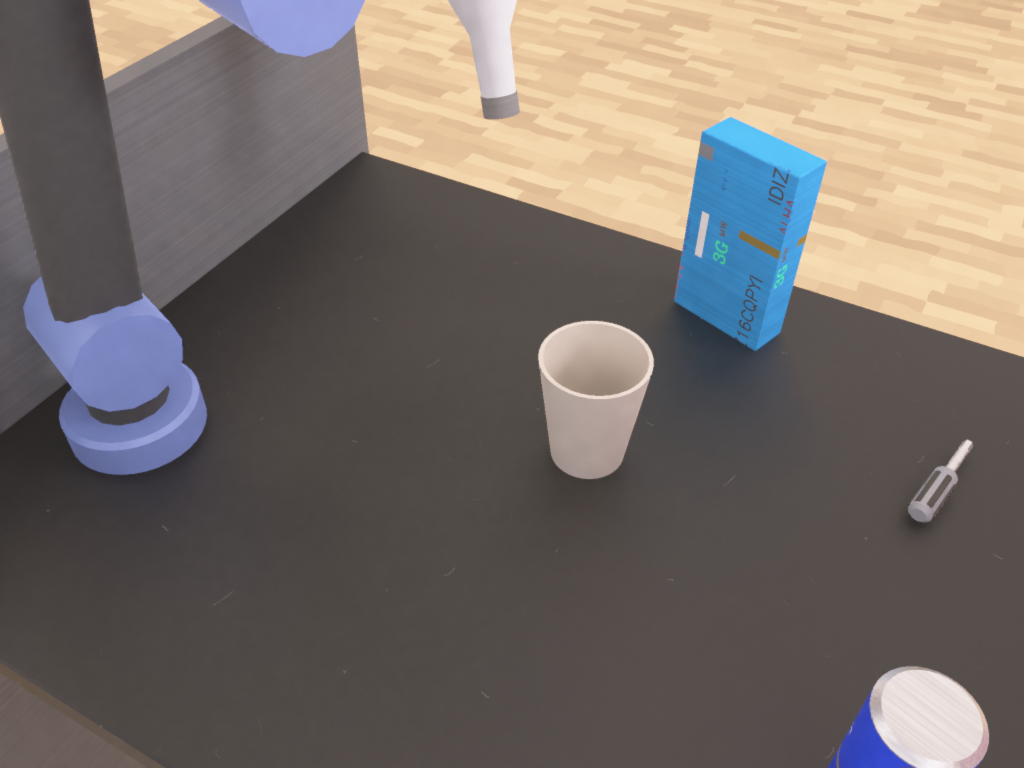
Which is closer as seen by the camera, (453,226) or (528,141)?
(453,226)

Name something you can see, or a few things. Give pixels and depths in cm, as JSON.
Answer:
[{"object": "box", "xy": [746, 229], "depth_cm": 75.2}]

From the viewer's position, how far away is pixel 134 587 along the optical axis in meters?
0.64

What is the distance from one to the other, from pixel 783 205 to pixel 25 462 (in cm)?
61.1

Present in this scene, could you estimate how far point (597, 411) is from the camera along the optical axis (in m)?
0.64

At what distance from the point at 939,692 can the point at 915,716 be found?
1.9cm

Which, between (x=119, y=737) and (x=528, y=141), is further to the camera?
(x=528, y=141)

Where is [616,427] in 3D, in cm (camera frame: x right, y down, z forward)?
(7.4, 3.1, 66.1)

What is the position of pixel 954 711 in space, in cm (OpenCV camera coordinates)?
(20.6, 15.2, 43.5)

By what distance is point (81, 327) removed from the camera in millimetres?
624

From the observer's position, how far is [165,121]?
0.78 meters

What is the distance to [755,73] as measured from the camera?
2.98 metres

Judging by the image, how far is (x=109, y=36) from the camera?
313.3 centimetres

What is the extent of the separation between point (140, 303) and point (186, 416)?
100 millimetres

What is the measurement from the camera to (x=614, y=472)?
712 millimetres

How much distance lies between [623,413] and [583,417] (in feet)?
0.09

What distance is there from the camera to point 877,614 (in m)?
0.62

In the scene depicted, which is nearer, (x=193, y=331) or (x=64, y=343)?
(x=64, y=343)
